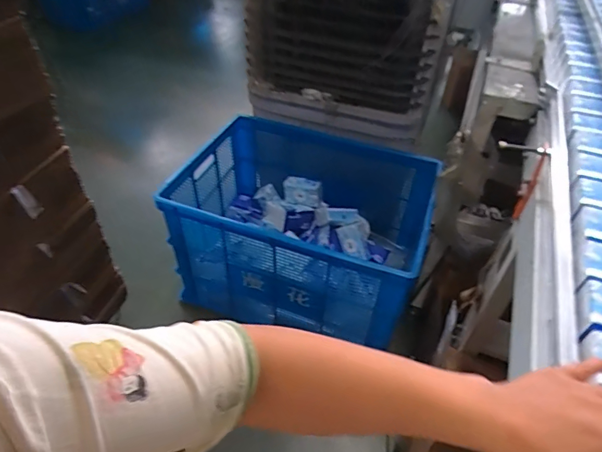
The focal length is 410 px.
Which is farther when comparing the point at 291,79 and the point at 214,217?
the point at 291,79

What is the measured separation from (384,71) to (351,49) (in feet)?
0.696

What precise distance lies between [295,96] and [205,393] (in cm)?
132.0

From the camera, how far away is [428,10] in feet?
3.744

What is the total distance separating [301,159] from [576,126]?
1.038m

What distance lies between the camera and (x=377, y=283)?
110.2 centimetres

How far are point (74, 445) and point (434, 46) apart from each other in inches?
53.84

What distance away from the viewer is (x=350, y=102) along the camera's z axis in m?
1.413

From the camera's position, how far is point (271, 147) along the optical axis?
5.061ft

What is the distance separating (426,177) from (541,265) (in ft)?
3.052

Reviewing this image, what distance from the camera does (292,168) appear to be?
1.612 m

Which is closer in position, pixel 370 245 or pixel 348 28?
pixel 348 28

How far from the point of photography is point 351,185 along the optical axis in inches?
64.40

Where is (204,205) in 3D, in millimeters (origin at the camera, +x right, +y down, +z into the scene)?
(-331, -69, 1419)

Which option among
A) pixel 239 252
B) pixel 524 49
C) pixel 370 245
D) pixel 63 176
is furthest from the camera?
pixel 370 245

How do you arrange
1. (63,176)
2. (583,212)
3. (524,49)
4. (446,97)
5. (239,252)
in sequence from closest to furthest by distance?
(583,212)
(63,176)
(524,49)
(239,252)
(446,97)

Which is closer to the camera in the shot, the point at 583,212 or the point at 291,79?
the point at 583,212

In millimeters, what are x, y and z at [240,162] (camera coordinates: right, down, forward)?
(-231, -241, 1578)

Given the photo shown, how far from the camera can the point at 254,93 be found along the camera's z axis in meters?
1.455

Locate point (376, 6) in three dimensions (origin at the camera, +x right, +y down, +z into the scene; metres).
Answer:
(0.233, -0.680, 1.284)

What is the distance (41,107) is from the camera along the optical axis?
0.708 m

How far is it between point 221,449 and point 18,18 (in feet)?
3.672

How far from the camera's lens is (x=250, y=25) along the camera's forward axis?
1.482 m
